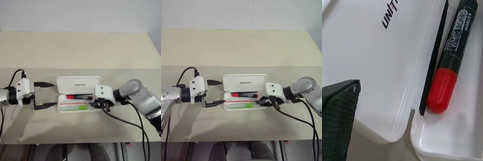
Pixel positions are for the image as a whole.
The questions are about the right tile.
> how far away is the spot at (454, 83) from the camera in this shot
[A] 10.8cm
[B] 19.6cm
B
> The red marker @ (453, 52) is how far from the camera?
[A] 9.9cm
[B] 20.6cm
B
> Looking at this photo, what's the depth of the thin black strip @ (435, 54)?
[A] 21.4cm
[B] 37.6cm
A
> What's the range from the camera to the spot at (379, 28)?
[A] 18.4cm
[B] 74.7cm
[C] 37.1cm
A
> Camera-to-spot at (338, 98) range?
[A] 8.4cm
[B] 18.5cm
A
